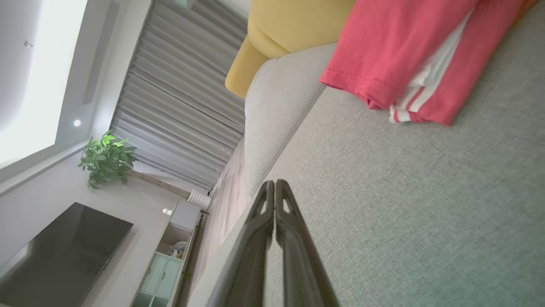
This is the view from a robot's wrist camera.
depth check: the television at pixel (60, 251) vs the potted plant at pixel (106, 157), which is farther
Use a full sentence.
Of the two, the television at pixel (60, 251) and the potted plant at pixel (106, 157), the farther is the potted plant.
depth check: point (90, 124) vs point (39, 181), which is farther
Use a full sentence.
Of the two, point (90, 124) and point (39, 181), the farther is point (90, 124).
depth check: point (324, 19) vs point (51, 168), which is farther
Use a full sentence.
Of the two, point (324, 19) and point (51, 168), the farther is point (51, 168).
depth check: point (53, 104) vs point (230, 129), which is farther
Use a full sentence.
Of the two, point (53, 104) and point (230, 129), the farther is point (230, 129).
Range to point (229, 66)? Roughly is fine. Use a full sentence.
Looking through the camera, point (229, 66) is about 3.3 meters away.
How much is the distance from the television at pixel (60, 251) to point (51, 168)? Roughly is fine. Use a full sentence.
In the real scene, the television at pixel (60, 251) and point (51, 168) are separated by 1.5 meters, point to point.
